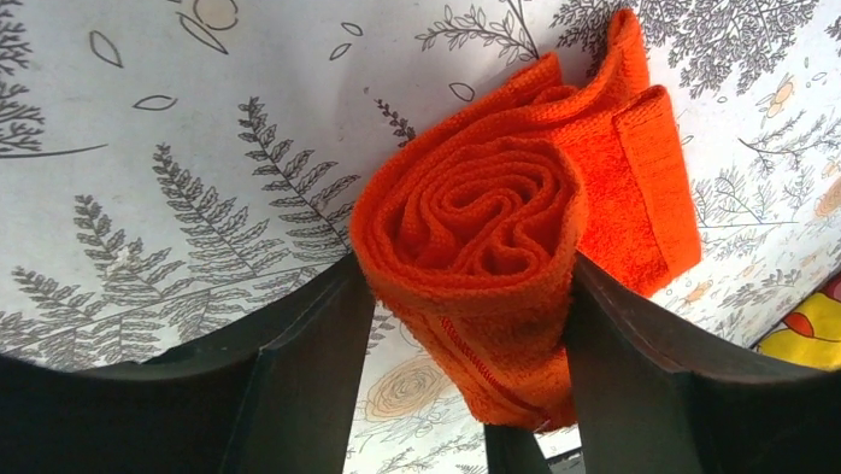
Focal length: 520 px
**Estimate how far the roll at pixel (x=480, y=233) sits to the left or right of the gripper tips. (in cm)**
0.4 cm to the right.

